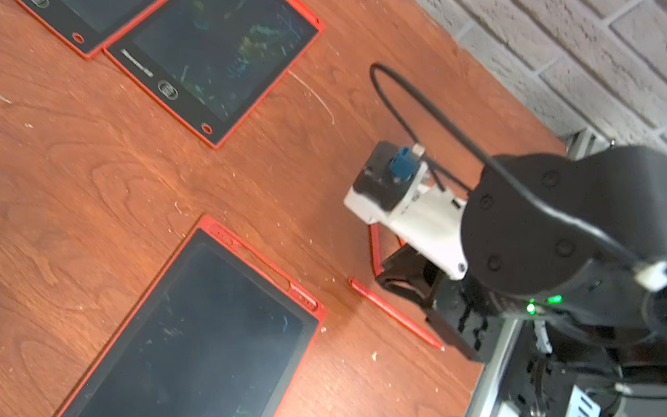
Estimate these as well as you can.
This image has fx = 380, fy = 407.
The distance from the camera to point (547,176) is 17.4 centimeters.
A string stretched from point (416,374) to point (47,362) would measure 31.9 centimeters.
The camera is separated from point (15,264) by 24.9 centimeters.
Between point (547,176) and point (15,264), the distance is 33.9 centimeters.
